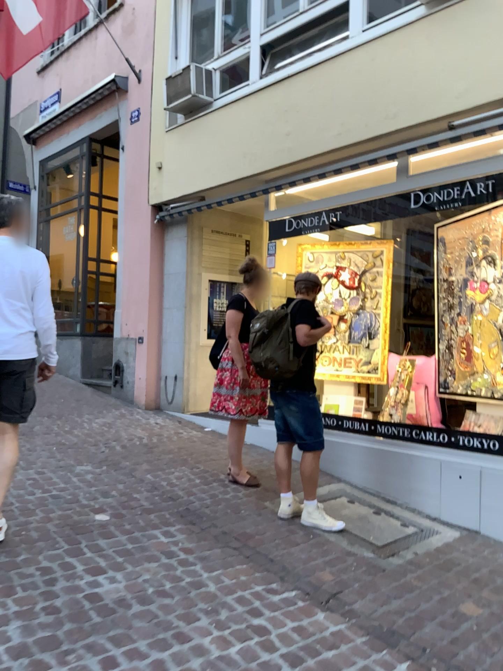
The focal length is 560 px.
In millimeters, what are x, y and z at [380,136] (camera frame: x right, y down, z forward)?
(996, -1477, 4305)

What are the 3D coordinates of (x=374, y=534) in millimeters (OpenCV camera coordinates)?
(798, 1327, 3594)

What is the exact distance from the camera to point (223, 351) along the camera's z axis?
4379 millimetres

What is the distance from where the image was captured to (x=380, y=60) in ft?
14.1

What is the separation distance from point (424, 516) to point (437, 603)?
120 cm

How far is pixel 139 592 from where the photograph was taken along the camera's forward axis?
2584 mm

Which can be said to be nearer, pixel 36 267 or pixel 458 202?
pixel 36 267

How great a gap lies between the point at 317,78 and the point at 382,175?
1.03 meters

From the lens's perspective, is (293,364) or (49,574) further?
(293,364)

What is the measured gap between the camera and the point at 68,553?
2.85 metres

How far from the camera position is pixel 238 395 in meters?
4.25

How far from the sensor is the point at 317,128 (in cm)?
472

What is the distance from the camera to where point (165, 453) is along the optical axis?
4770 millimetres

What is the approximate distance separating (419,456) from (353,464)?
0.61 meters

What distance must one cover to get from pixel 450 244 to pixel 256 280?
164 cm

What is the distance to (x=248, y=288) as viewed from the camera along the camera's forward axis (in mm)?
4418

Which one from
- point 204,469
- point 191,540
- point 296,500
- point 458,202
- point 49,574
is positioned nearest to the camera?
point 49,574

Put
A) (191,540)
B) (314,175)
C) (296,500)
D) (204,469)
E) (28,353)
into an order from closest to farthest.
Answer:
(28,353), (191,540), (296,500), (204,469), (314,175)

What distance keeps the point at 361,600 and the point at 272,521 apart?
0.93 meters

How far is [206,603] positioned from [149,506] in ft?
3.72

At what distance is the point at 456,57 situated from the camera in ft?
12.6

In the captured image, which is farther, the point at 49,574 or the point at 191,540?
the point at 191,540

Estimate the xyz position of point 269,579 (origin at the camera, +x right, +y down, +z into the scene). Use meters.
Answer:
(0.10, 1.30, 2.90)
